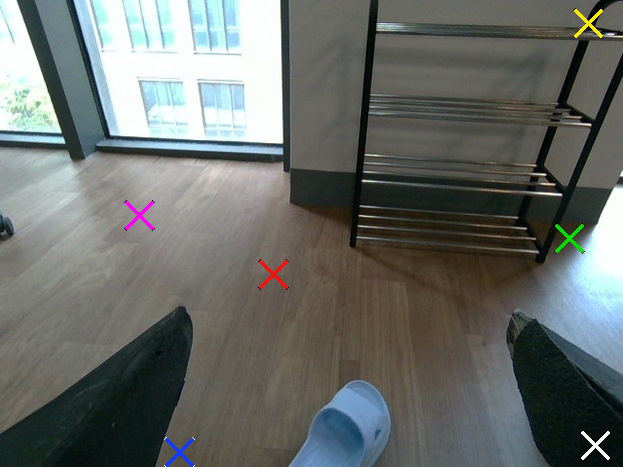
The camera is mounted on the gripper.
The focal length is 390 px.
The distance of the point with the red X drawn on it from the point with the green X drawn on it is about 0.80 metres.
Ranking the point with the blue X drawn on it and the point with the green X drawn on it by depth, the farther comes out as the point with the green X drawn on it.
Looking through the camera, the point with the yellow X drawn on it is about 0.84 metres away.
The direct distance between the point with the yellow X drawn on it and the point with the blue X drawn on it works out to 1.15 metres.
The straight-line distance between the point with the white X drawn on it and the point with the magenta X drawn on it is 1.29 metres.
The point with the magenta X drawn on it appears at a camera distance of 1.22 metres.
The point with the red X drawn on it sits 0.93 metres from the camera.
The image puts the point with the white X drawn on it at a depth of 0.07 metres.
